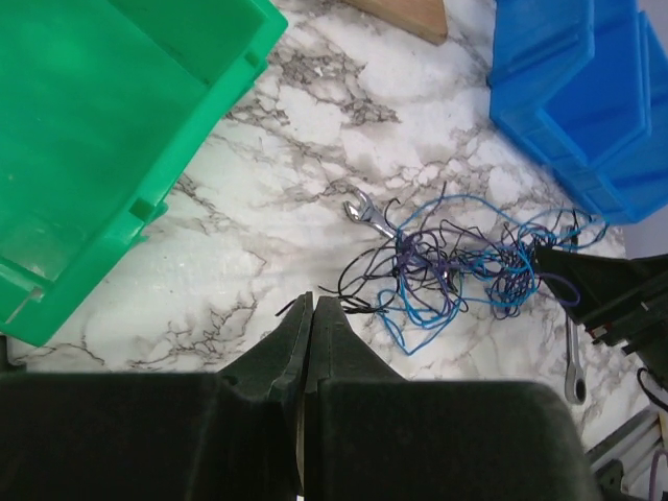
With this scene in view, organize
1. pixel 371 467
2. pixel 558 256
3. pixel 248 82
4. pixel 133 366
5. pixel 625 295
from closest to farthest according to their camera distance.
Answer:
1. pixel 371 467
2. pixel 248 82
3. pixel 133 366
4. pixel 625 295
5. pixel 558 256

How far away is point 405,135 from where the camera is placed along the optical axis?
37.1 centimetres

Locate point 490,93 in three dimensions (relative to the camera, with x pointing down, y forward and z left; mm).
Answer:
(-191, 477, -180)

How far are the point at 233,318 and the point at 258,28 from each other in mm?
159

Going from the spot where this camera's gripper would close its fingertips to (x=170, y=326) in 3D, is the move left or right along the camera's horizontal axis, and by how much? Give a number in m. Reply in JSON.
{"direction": "left", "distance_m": 0.085}

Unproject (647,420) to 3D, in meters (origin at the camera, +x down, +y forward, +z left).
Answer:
(0.268, 0.658, -0.506)

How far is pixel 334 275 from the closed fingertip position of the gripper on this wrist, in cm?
15.1

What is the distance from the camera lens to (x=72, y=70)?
8.17 inches

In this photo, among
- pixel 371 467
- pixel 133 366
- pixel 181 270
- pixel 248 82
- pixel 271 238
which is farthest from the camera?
pixel 271 238

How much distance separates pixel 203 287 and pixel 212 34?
13.8 centimetres

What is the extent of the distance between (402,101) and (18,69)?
284 millimetres

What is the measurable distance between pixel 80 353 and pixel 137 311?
0.104 ft

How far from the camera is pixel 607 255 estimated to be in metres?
0.65

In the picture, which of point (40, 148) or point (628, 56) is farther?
point (628, 56)

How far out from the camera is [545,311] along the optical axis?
0.49m

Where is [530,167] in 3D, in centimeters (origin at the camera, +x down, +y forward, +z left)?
(-11.2, 51.7, -24.7)

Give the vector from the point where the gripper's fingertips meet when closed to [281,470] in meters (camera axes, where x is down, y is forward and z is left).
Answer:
(0.015, -0.086, 0.002)

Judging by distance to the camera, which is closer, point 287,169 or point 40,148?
point 40,148

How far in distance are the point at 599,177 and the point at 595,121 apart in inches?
2.75

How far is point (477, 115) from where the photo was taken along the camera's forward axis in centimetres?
45.4

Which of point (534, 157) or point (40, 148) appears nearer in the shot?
point (40, 148)

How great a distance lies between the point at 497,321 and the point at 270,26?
35.3 centimetres

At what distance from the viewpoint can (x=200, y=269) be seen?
0.24m

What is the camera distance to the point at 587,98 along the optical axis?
51.8cm

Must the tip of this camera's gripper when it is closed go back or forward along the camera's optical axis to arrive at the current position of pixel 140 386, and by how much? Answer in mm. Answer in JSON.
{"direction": "back", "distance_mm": 116}

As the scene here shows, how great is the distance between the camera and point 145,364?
214 mm

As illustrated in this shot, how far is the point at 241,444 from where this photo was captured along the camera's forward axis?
0.05m
